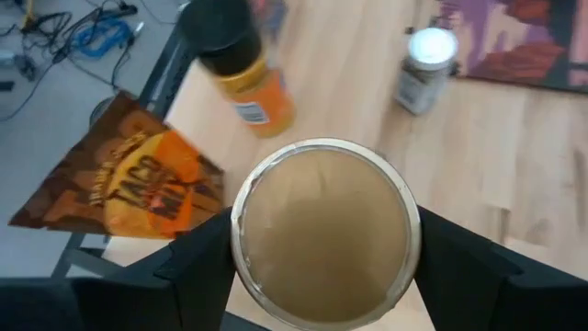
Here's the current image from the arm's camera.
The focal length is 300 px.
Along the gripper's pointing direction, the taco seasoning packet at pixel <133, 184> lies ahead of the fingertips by 6.9 cm.
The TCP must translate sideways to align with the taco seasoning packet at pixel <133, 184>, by 10.9 cm left.
